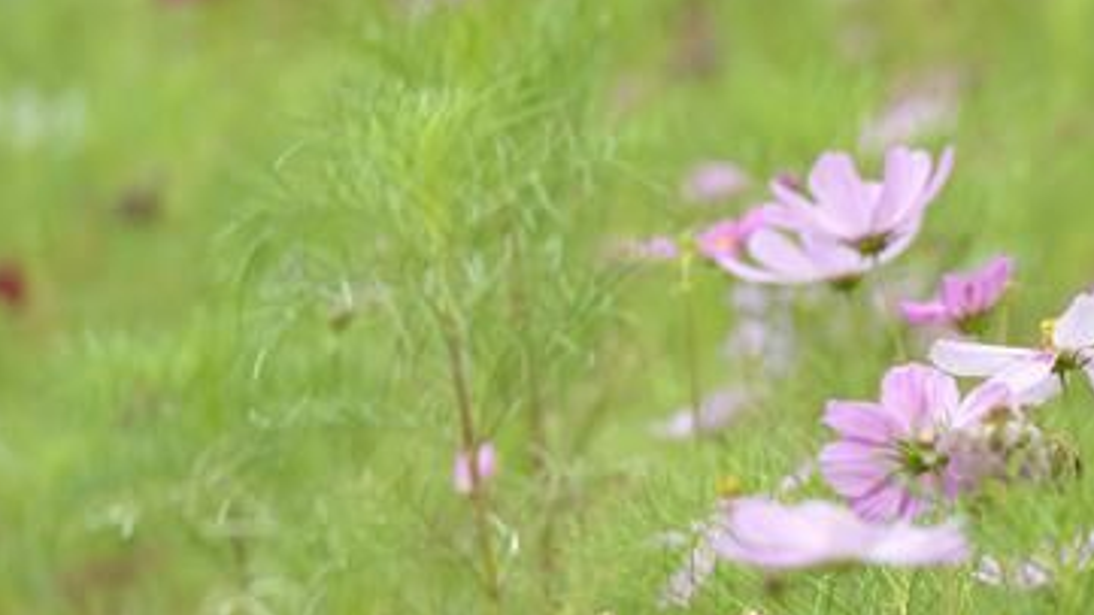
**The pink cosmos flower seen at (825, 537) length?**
The span of the pink cosmos flower seen at (825, 537) along its longest direction is 65 mm.

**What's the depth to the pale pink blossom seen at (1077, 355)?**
The camera depth at the pale pink blossom seen at (1077, 355) is 1123 mm.

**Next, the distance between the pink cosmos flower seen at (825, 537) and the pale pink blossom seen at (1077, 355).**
In the real scene, the pink cosmos flower seen at (825, 537) and the pale pink blossom seen at (1077, 355) are separated by 132 mm, point to point.

